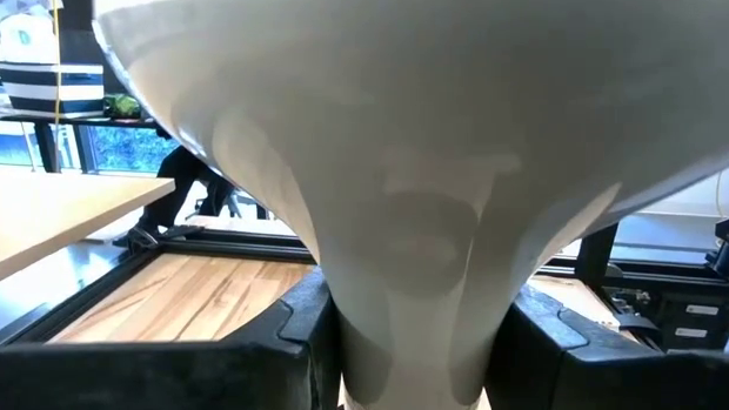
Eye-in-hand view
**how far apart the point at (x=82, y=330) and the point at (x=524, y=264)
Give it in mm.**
535

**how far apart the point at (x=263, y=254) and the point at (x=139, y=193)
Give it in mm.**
306

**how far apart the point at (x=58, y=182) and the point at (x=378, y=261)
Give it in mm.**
954

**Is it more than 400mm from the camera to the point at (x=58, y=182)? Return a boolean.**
true

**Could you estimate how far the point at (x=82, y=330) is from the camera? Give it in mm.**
438

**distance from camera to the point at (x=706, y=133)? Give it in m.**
0.047

